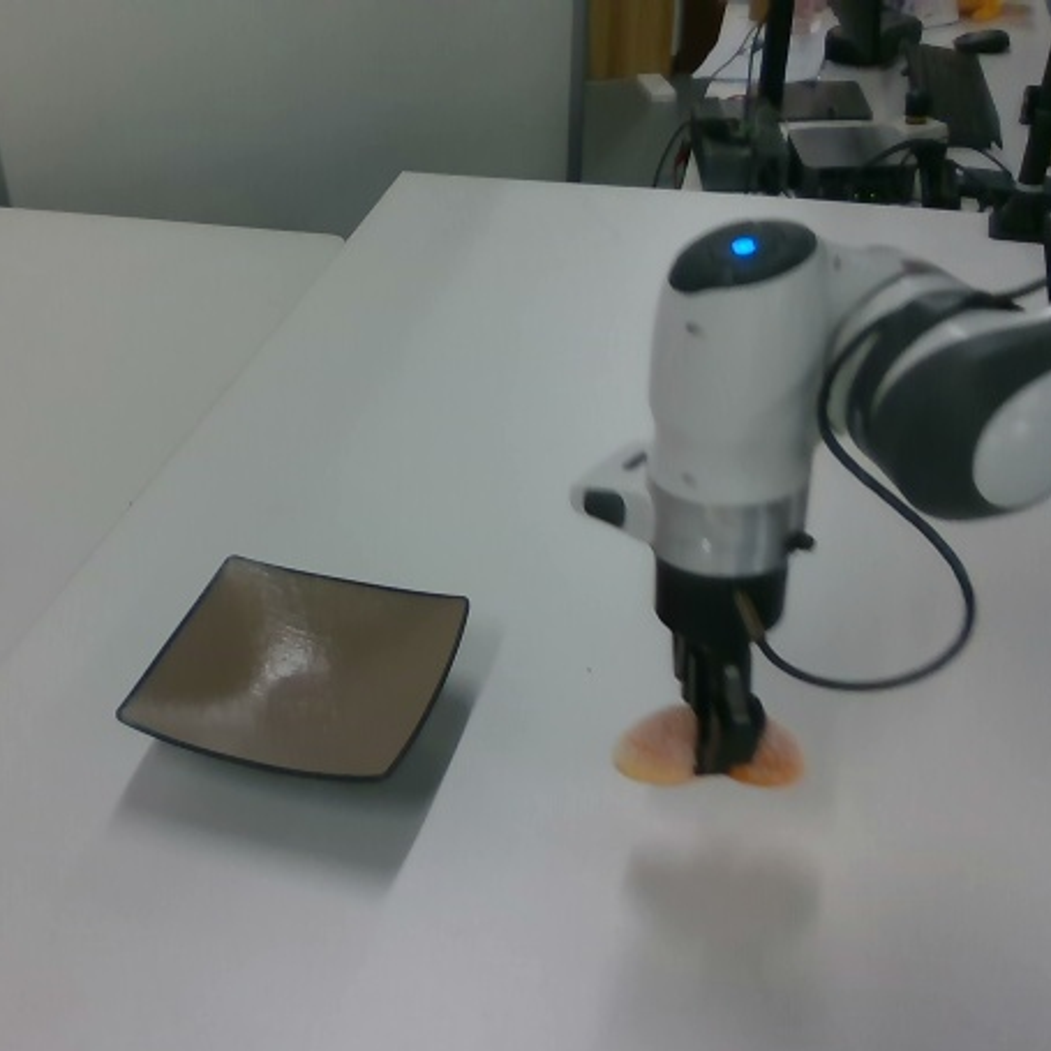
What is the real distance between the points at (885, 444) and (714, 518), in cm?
9.7
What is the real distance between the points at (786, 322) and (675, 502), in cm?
11.8
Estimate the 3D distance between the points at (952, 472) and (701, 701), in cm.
24.0
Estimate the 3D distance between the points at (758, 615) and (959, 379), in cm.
19.2
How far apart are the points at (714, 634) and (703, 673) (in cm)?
4.8
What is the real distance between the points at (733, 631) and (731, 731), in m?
0.058
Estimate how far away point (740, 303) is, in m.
0.680
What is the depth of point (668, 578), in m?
0.805
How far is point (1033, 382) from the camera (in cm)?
64.3
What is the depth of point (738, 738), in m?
0.827
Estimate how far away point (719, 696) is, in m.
0.841
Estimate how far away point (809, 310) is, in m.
0.689
